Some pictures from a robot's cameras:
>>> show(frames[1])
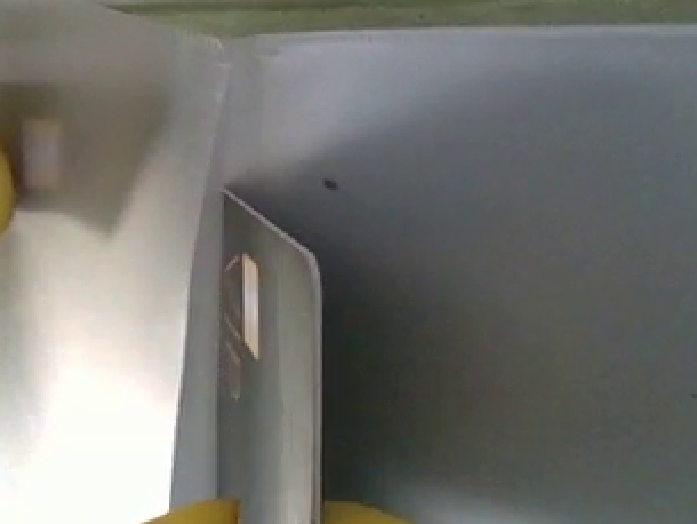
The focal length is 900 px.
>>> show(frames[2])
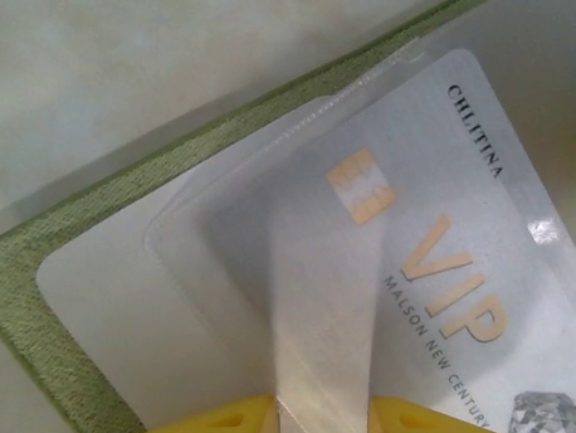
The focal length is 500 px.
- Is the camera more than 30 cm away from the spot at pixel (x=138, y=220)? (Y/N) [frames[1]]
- N
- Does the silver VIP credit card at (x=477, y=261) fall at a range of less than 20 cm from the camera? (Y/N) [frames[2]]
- Y
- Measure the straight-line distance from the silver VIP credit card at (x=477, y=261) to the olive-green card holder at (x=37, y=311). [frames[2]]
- about 8.1 cm
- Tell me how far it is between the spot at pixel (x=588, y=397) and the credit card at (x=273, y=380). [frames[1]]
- about 4.0 cm
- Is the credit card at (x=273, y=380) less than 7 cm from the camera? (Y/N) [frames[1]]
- N
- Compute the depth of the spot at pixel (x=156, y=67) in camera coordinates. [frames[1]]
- about 13.4 cm
